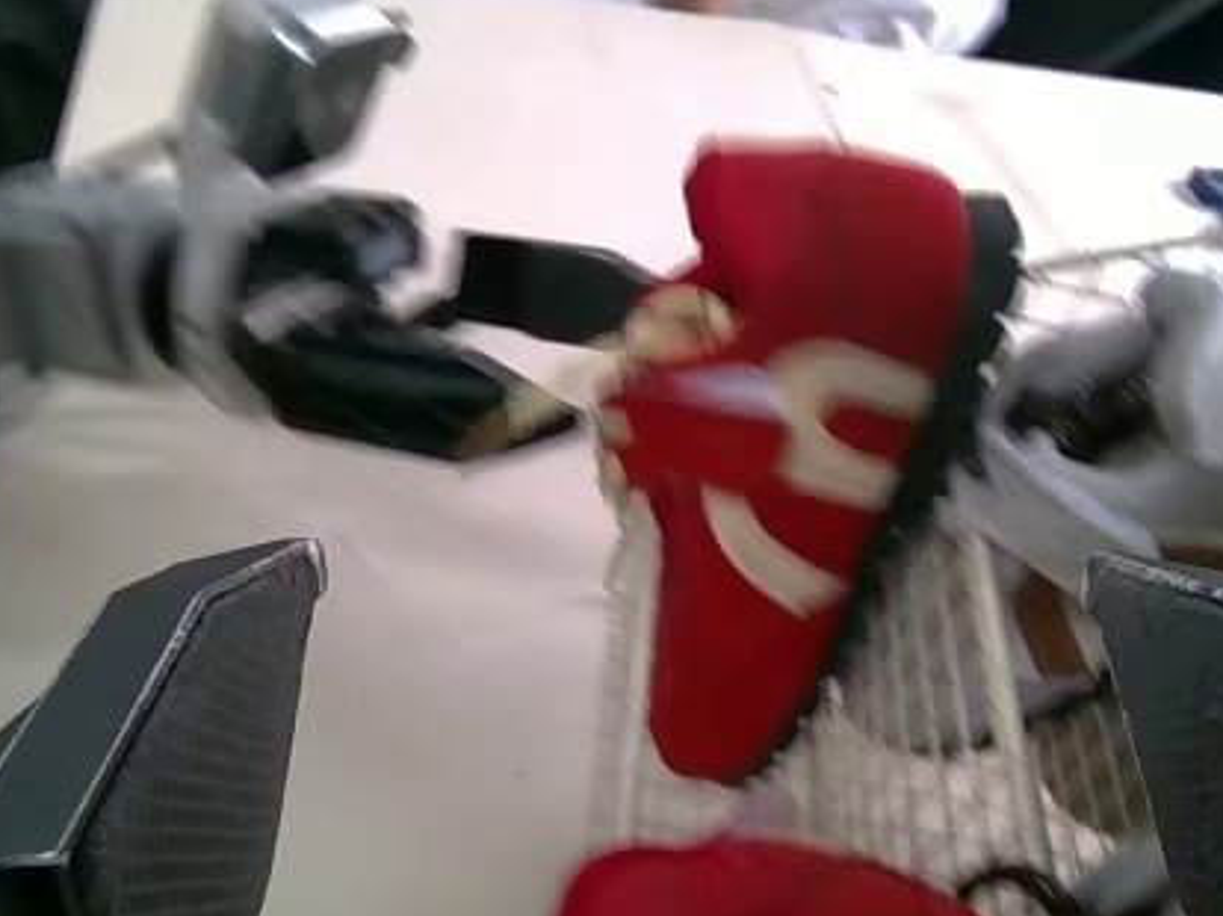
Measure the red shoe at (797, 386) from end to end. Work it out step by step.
True span ≈ 13.9 cm
Opposite edges: (654, 744), (887, 162)
Apparent span = √((887 - 654)² + (744 - 162)²) = 627 px
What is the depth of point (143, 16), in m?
0.58
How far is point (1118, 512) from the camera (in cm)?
20.8
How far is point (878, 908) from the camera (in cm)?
12.3
